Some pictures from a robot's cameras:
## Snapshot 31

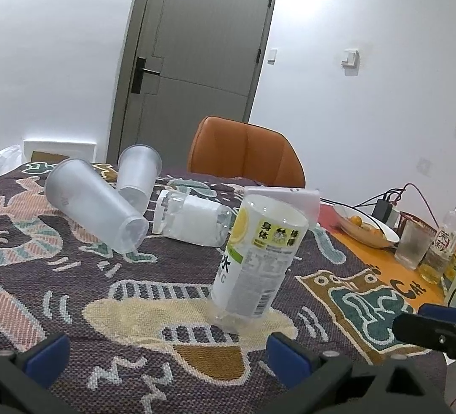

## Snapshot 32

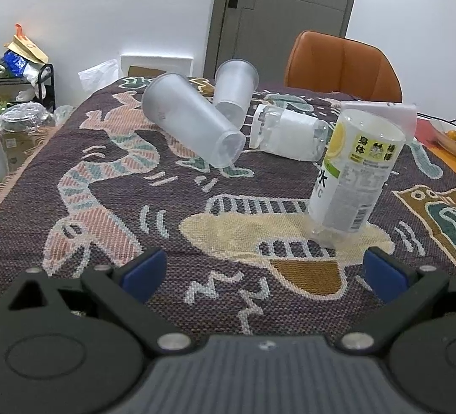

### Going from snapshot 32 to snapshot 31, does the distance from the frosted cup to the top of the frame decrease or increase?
Increase.

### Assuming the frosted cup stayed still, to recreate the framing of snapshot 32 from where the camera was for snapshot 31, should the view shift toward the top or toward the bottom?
Toward the bottom.

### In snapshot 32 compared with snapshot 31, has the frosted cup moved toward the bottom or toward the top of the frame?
Toward the top.

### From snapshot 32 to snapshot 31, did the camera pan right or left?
Right.

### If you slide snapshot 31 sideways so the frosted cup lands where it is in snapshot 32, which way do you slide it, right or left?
Right.

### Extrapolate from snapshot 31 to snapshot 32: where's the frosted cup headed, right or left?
Right.

